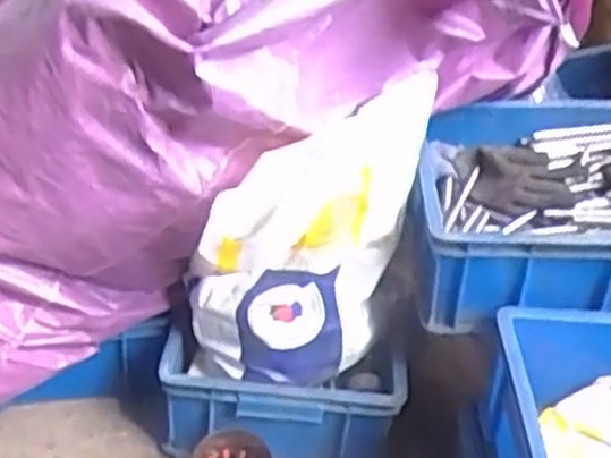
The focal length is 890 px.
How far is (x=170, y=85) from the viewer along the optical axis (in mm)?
852

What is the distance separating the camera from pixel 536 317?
0.990 meters

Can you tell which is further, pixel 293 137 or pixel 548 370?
pixel 548 370

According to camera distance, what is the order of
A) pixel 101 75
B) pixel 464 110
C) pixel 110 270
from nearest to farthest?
pixel 101 75 < pixel 110 270 < pixel 464 110

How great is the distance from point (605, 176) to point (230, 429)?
54.5 cm

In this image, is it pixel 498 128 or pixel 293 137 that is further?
pixel 498 128

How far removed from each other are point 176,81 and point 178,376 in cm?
38.3

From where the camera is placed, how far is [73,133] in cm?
90.9

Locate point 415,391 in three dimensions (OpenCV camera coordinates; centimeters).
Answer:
(12.8, 19.0, 104.8)

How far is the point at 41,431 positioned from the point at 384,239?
1.769 ft

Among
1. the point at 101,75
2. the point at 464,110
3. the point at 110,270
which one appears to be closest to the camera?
the point at 101,75

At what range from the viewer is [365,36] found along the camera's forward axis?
100.1 cm

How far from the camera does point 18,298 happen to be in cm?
99.2

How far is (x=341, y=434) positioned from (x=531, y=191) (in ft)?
1.208

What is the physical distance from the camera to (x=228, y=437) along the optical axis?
3.507 ft

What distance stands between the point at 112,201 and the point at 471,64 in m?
0.475

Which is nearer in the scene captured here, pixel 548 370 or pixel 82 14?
pixel 82 14

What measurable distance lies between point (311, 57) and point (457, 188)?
0.270 metres

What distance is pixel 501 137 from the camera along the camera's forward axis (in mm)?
1174

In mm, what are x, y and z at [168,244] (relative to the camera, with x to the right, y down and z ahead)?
(-154, 17, 995)

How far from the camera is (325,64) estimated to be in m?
0.978

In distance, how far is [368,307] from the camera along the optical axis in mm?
1086

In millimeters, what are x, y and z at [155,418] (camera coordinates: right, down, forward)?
(-202, 256, 1199)
